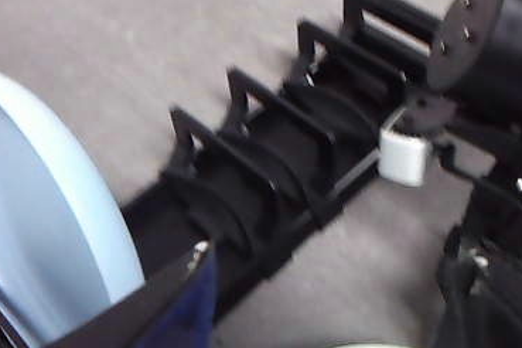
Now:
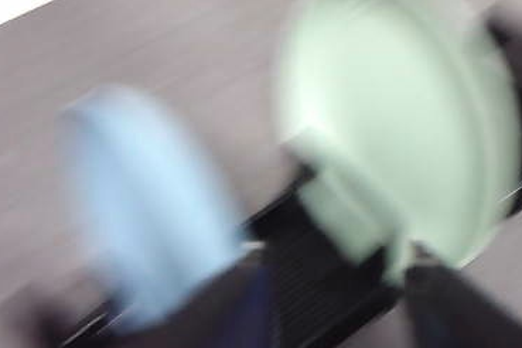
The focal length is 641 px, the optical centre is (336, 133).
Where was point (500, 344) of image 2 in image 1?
on the gripper
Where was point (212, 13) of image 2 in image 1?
[78, 5]
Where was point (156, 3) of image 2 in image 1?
out of view
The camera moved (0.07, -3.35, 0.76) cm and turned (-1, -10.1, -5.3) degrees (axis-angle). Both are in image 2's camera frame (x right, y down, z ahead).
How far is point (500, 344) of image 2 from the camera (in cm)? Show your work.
In image 1: it moves with the camera, so can't triangulate
Depth by eye ≈ 8.8 cm
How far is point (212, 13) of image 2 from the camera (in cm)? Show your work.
In image 1: (78, 5)
Lens distortion: small
Without the rotation = (78, 5) rotated by (1, 10.1, 5.3) degrees = (213, -17)
Shift in y = -17 - 13 = -30 px
Pixels from centre = -17 - 133 = -150 px
Depth = (focal length · move down - pixels from centre · move ahead) / shift = (641 · (-3.35) - (-150) · 0.76) / (-30) = (-2147.35 - (-114)) / (-30) = -2033.35 / (-30) = 67.8 cm
